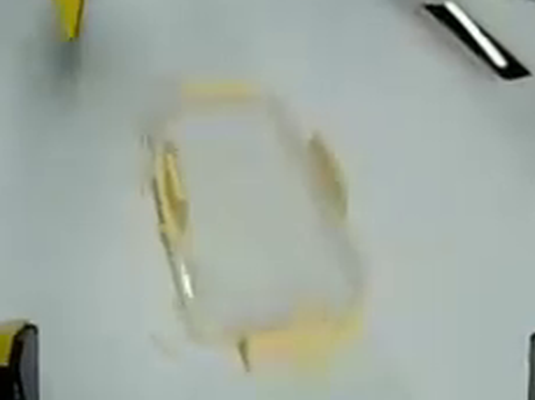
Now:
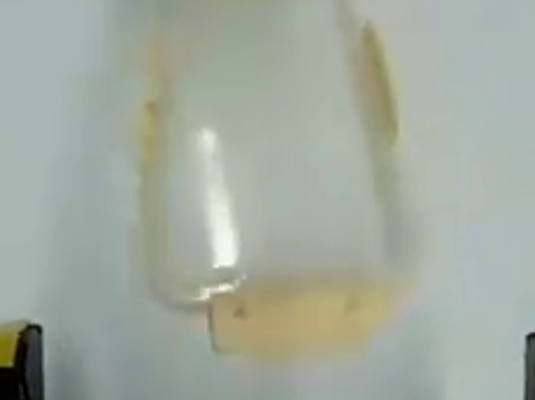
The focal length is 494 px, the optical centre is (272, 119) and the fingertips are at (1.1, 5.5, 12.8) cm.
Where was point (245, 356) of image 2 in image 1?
[256, 374]
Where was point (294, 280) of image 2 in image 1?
[283, 317]
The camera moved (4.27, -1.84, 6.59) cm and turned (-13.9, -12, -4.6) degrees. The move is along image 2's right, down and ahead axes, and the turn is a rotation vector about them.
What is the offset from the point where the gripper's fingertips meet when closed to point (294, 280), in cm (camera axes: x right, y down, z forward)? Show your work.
In image 1: (283, 317)
Lens distortion: too large to triangulate
Depth by eye ≈ 18.3 cm
Right of the camera ≈ 0.8 cm
Down from the camera ≈ 6.2 cm
From the fingertips = (right, down, depth) - fingertips = (0.8, 6.2, 18.3) - (1.1, 5.5, 12.8) = (-0.3, 0.7, 5.5) cm
If I closed now, would that point be between the fingertips? no
